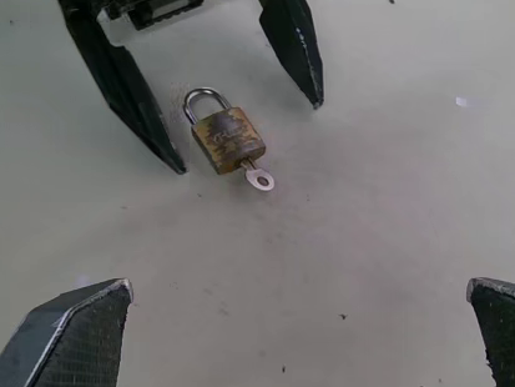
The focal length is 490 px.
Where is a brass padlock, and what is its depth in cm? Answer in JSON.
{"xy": [232, 144], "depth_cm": 20.6}
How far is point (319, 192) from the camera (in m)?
0.219
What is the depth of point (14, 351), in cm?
6.7
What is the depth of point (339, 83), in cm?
24.5
